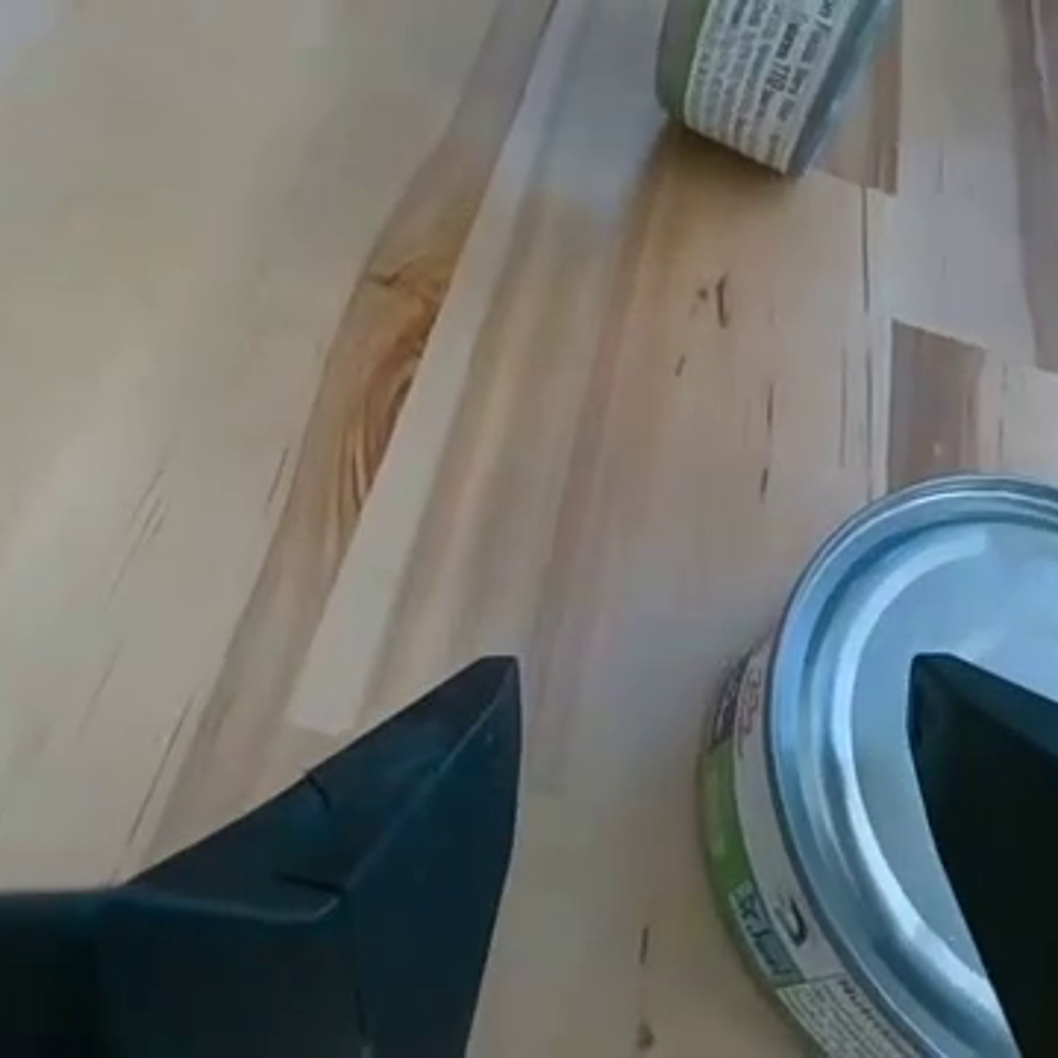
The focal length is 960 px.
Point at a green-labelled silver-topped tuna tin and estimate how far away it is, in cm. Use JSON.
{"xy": [994, 571], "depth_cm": 13.4}
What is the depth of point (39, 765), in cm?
12.2
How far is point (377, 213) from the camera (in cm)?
18.2
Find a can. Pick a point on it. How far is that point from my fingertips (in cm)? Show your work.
Where the fingertips would meet: pixel (733, 691), depth ≈ 10.9 cm
Can: pixel (759, 57), depth ≈ 18.3 cm
Forward = object depth − fingertip depth = 18.3 − 10.9 = 7.4 cm
Right of the fingertips ≈ 1.2 cm
Down from the fingertips ≈ -10.9 cm
Total distance = √(forward² + right² + down²) = √(7.4² + 1.2² + (-10.9)²) = 13.2 cm
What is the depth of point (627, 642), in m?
0.15
